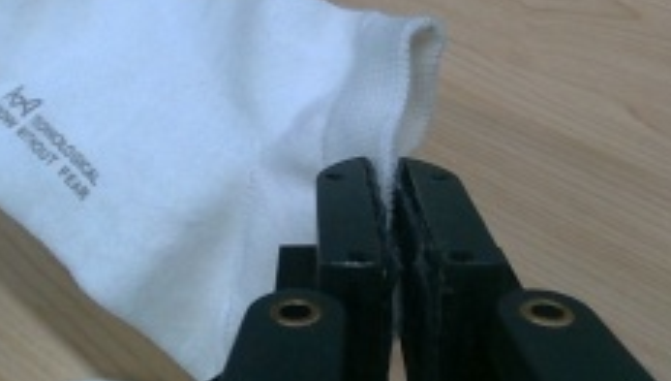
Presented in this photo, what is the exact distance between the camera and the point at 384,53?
10.7 centimetres

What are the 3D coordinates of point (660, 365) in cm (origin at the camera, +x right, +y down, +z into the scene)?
(8.5, 4.5, 16.6)

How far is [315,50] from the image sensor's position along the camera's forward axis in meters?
0.12

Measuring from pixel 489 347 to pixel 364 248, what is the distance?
0.73 inches

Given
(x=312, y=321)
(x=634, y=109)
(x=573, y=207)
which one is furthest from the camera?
(x=634, y=109)

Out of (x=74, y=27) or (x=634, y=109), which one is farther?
(x=634, y=109)

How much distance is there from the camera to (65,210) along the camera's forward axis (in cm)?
11.8

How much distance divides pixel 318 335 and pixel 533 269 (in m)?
0.14

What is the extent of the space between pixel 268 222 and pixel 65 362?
0.12 meters

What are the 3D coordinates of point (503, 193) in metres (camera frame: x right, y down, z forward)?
(0.054, 0.001, 0.205)

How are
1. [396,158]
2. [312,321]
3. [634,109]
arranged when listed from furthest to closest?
[634,109]
[396,158]
[312,321]

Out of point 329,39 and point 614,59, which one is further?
point 614,59

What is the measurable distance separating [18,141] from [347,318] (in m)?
0.09

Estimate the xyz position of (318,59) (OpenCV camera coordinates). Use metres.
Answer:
(-0.003, -0.024, 0.116)

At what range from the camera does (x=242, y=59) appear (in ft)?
0.41

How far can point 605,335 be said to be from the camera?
67 millimetres

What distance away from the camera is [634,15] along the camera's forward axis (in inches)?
9.72

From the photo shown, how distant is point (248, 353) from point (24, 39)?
12.0 centimetres

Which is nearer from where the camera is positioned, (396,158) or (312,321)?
(312,321)

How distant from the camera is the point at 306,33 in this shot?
0.12 metres

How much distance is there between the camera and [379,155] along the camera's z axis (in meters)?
0.10

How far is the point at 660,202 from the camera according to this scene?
195 mm

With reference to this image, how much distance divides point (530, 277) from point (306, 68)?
0.10 m
